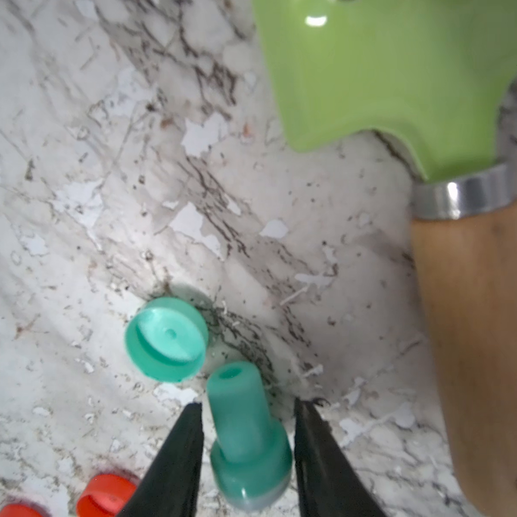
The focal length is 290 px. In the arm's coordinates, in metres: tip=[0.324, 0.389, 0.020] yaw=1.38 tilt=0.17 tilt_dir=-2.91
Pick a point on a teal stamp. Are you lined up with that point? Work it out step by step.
Teal stamp: at (243, 429)
Spot straight below the gripper: (242, 422)
Gap right in the image ≈ 0.001 m
Gap up in the image ≈ 0.006 m (measured in the arm's xy plane; from this camera angle, the point appears below the landing spot)
Image right, in the arm's axes = (cos(yaw), sin(yaw)) = (cos(1.38), sin(1.38)) = (0.190, 0.982)
Image up, in the arm's axes = (-sin(yaw), cos(yaw)) = (-0.982, 0.190)
Move = gap right * image right + gap up * image up = 0.001 * (0.190, 0.982) + 0.006 * (-0.982, 0.190) = (-0.006, 0.002) m
Goal = tip + move = (0.324, 0.389) + (-0.006, 0.002) = (0.318, 0.391) m
Distance to move = sqrt((-0.006)^2 + 0.002^2) = 0.006 m
Lined up (within 0.02 m)? 0.006 < 0.02, so yes
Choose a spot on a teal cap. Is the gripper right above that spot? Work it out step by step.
Teal cap: at (167, 339)
Spot straight below the gripper: (242, 422)
Gap right in the image ≈ -0.027 m
Gap up in the image ≈ 0.022 m
Image right, in the arm's axes = (cos(yaw), sin(yaw)) = (cos(1.38), sin(1.38)) = (0.190, 0.982)
Image up, in the arm's axes = (-sin(yaw), cos(yaw)) = (-0.982, 0.190)
Move = gap right * image right + gap up * image up = -0.027 * (0.190, 0.982) + 0.022 * (-0.982, 0.190) = (-0.027, -0.022) m
Goal = tip + move = (0.324, 0.389) + (-0.027, -0.022) = (0.297, 0.367) m
Distance to move = sqrt((-0.027)^2 + (-0.022)^2) = 0.035 m
Lined up (within 0.02 m)? 0.035 >= 0.02, so no
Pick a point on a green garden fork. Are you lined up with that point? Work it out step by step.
Green garden fork: at (429, 66)
Spot straight below the gripper: (242, 422)
Gap right in the image ≈ 0.041 m
Gap up in the image ≈ 0.095 m
Image right, in the arm's axes = (cos(yaw), sin(yaw)) = (cos(1.38), sin(1.38)) = (0.190, 0.982)
Image up, in the arm's axes = (-sin(yaw), cos(yaw)) = (-0.982, 0.190)
Move = gap right * image right + gap up * image up = 0.041 * (0.190, 0.982) + 0.095 * (-0.982, 0.190) = (-0.085, 0.058) m
Goal = tip + move = (0.324, 0.389) + (-0.085, 0.058) = (0.239, 0.447) m
Distance to move = sqrt((-0.085)^2 + 0.058^2) = 0.103 m
Lined up (within 0.02 m)? 0.103 >= 0.02, so no
